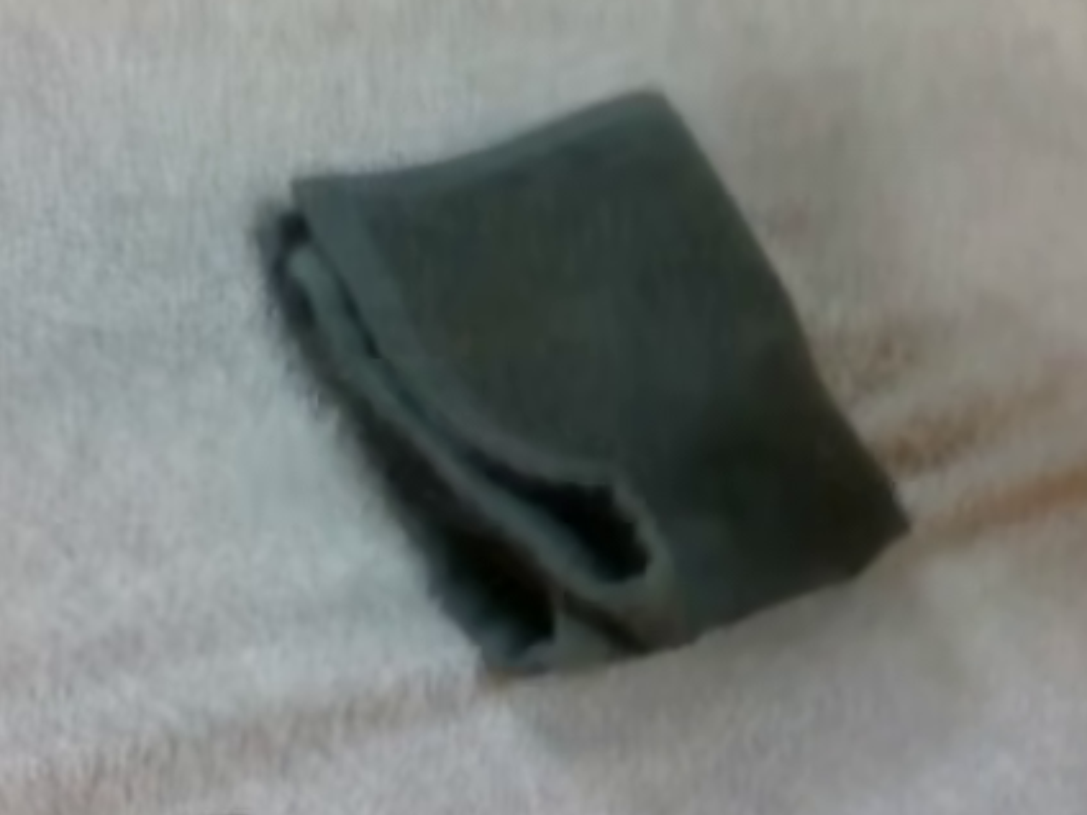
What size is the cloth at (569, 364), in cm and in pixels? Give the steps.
True span ≈ 15.3 cm
Opposite edges: (460, 159), (710, 627)
Apparent span = sqrt((710 - 460)^2 + (627 - 159)^2) = 531 px
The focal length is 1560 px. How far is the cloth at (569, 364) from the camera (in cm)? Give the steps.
Distance from the camera = focal length * true span / apparent span = 1560 * 15.3 / 531 = 44.9 cm
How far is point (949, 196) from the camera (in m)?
0.577
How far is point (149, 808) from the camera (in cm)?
33.5
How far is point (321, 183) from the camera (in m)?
0.418
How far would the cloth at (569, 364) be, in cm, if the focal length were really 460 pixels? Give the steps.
Distance from the camera = focal length * true span / apparent span = 460 * 15.3 / 531 = 13.3 cm
